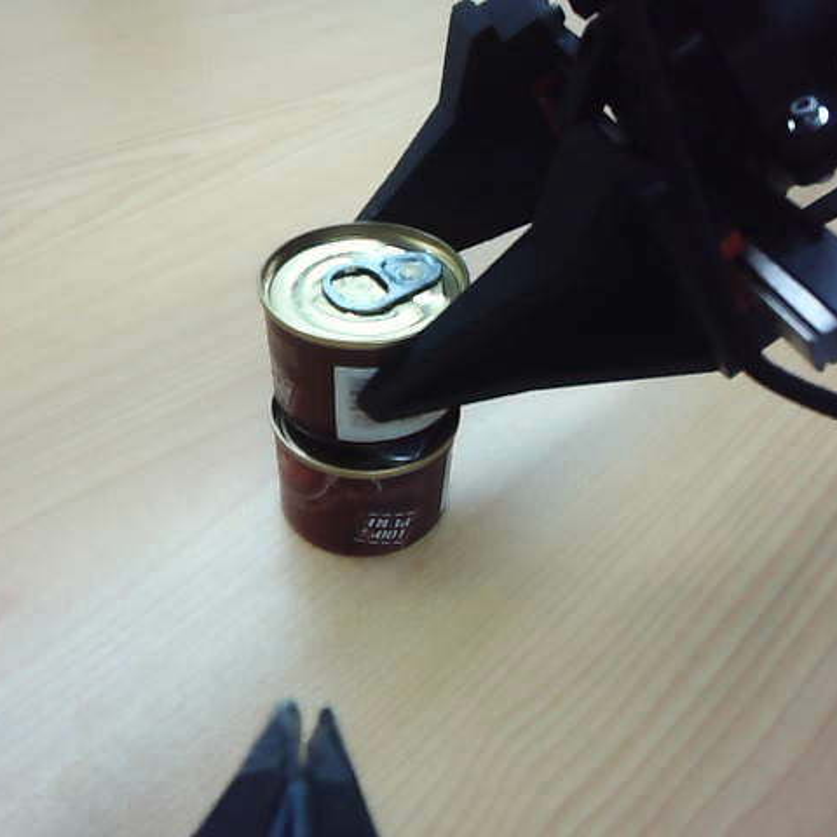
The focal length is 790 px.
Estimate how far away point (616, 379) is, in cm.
18.6
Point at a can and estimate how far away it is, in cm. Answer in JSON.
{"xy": [351, 288], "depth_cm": 20.5}
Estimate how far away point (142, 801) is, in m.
0.187
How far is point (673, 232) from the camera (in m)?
0.148
